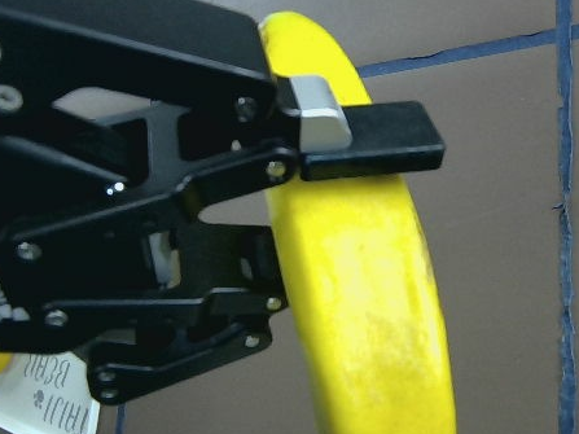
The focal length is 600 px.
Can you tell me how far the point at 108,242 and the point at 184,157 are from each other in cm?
2.8

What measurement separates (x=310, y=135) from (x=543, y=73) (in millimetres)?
287

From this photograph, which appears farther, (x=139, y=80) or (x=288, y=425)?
(x=288, y=425)

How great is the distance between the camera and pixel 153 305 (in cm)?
16.7

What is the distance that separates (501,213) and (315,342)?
0.897ft

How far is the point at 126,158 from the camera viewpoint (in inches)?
5.89

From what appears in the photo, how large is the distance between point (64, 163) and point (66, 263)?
2.8 centimetres

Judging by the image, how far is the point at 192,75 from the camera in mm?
129

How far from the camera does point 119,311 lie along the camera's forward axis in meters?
0.167

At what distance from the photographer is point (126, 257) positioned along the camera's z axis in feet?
0.512

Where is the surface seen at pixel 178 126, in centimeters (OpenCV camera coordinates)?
(-2.9, -2.4, 15.7)

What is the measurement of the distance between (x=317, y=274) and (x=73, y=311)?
6.9 centimetres

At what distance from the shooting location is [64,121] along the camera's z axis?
0.139 metres

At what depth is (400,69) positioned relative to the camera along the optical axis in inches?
17.20

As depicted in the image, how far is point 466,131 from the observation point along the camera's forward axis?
397 millimetres

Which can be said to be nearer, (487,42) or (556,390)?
(556,390)

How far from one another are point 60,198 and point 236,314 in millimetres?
62

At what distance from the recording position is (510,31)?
387 mm

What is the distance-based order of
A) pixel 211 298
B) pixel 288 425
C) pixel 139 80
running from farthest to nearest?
pixel 288 425, pixel 211 298, pixel 139 80

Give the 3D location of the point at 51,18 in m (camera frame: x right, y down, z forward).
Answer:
(-0.046, -0.039, 0.118)

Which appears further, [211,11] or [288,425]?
[288,425]

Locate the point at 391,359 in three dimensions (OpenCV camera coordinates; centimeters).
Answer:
(2.3, 3.2, 13.4)

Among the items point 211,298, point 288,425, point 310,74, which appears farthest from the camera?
point 288,425
